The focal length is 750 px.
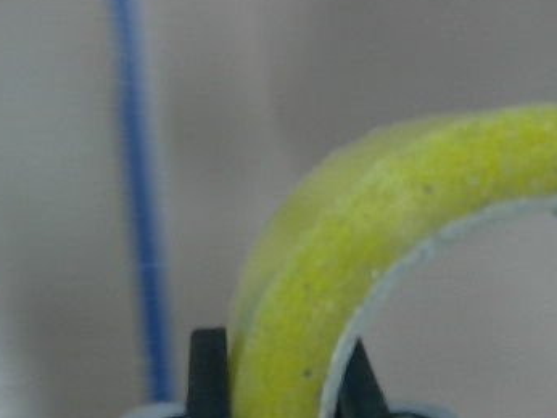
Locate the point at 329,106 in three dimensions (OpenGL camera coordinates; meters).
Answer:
(0.018, 0.036, -0.268)

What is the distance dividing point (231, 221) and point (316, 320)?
0.487ft

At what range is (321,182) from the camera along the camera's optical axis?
5.73 inches

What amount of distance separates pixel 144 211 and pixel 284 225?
130mm

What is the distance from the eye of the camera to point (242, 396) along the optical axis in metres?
0.129

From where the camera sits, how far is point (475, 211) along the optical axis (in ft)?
0.414

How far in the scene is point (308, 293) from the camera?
0.412 ft

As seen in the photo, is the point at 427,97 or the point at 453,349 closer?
the point at 427,97

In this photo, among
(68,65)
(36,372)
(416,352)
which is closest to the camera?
(68,65)

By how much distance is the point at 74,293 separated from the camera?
10.55 inches

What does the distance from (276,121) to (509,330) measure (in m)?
0.123

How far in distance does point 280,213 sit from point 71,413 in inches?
6.41

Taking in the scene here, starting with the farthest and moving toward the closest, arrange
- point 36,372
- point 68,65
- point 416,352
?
1. point 416,352
2. point 36,372
3. point 68,65

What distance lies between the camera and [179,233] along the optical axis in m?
0.270

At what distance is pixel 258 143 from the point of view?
267 mm

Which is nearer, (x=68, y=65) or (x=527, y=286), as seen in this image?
(x=68, y=65)

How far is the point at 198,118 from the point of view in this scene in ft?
0.859

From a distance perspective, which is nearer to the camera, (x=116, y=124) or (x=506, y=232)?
(x=116, y=124)

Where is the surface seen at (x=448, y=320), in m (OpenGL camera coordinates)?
(0.064, -0.043, -0.293)

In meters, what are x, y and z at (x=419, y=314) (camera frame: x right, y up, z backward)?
(0.053, -0.040, -0.291)

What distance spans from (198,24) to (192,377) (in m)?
0.153

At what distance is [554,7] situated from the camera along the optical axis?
273 mm

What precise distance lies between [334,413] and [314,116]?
0.506 feet
